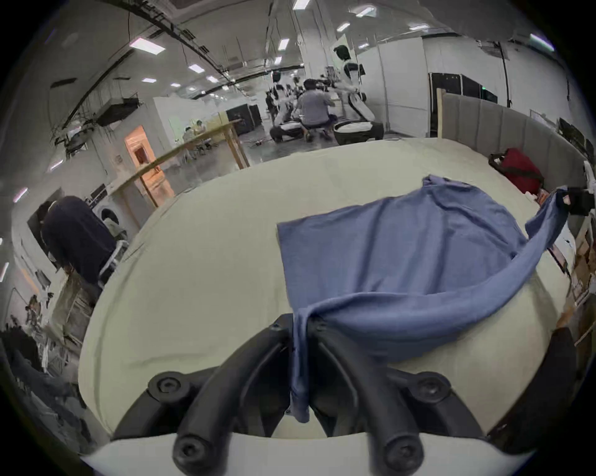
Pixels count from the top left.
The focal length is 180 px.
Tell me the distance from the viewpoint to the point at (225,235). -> The camera is 46.1 centimetres from the point at (225,235).
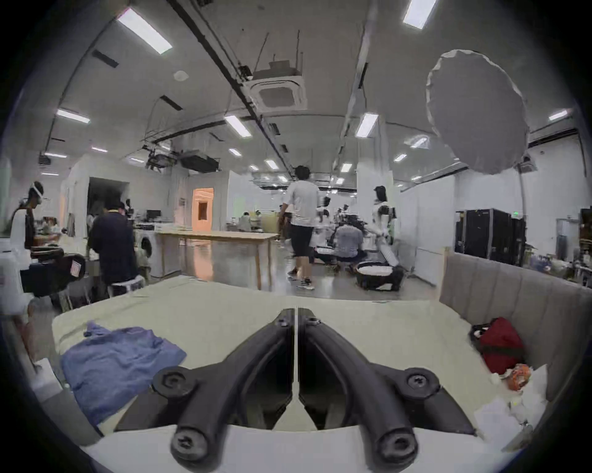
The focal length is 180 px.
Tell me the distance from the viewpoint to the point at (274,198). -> The camera is 811.7 centimetres from the point at (274,198).
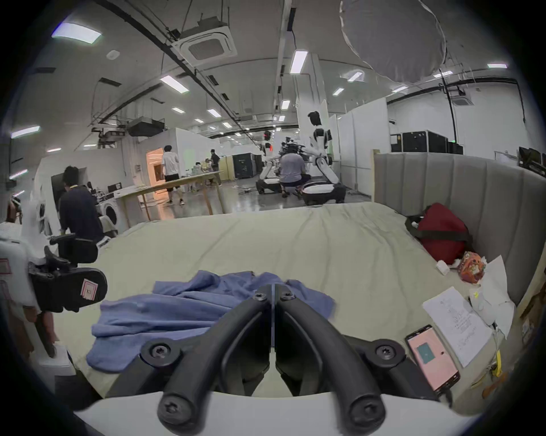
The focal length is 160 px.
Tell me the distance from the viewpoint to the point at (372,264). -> The camera is 42.2 centimetres from the point at (372,264).
